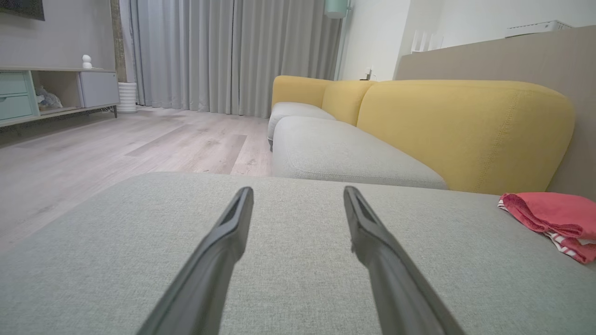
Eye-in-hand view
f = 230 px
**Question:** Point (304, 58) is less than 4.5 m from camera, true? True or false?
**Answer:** True.

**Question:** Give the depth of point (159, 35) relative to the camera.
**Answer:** 3.19 m.

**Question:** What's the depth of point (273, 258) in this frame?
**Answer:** 0.26 m.

